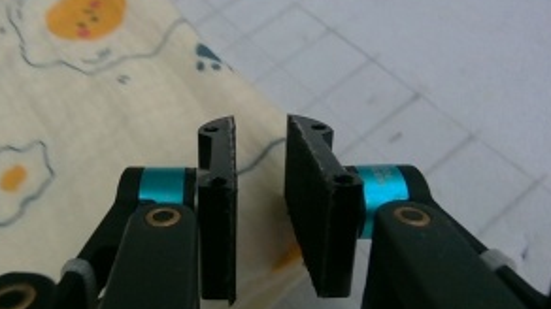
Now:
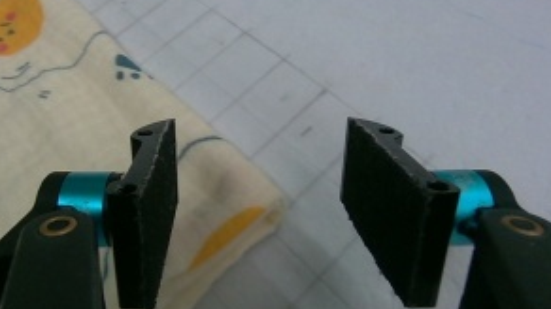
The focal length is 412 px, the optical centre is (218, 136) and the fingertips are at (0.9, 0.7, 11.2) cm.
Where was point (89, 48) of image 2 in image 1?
[169, 36]
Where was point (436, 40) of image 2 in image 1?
out of view
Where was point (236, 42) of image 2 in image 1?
[321, 38]
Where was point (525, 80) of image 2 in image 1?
out of view
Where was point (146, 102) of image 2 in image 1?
[226, 95]
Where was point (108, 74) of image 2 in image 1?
[188, 64]
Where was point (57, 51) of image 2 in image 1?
[138, 39]
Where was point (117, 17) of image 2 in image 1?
[198, 7]
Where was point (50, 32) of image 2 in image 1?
[131, 20]
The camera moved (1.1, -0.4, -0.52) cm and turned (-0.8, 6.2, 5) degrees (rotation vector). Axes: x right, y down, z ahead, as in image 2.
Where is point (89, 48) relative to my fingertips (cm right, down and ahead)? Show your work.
In image 1: (169, 36)
Lens distortion: small
Without the rotation = (169, 36) rotated by (0.8, -6.2, -5) degrees = (114, 35)
Parallax in x = 114 - 89 = 25 px
Pixels from centre = 114 - 218 = -104 px
Depth = (focal length * move right - pixels from centre * move ahead) / parallax = (412 * 1.1 - (-104) * (-0.52)) / 25 = (453.2 - 54.08) / 25 = 399.12 / 25 = 16.0 cm
Right of the camera = (x - centre x) * depth / focal length = (89 - 218) * 16.0 / 412 = -5.0 cm
Down from the camera = (y - centre y) * depth / focal length = (48 - 136) * 16.0 / 412 = -3.4 cm
From the fingertips = (right, down, depth) - fingertips = (-5.0, -3.4, 16.0) - (0.9, 0.7, 11.2) = (-5.9, -4.1, 4.8) cm
Between the fingers? no
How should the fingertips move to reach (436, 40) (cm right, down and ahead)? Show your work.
In image 1: out of view, so can't triangulate
Depth ~ 14.2 cm
Right of the camera = (x - centre x) * depth / focal length = (436 - 218) * 14.2 / 412 = 7.5 cm
Down from the camera = (y - centre y) * depth / focal length = (40 - 136) * 14.2 / 412 = -3.3 cm
From the fingertips = (right, down, depth) - fingertips = (7.5, -3.3, 14.2) - (0.9, 0.7, 11.2) = (6.6, -4.0, 3.0) cm
Between the fingers? no
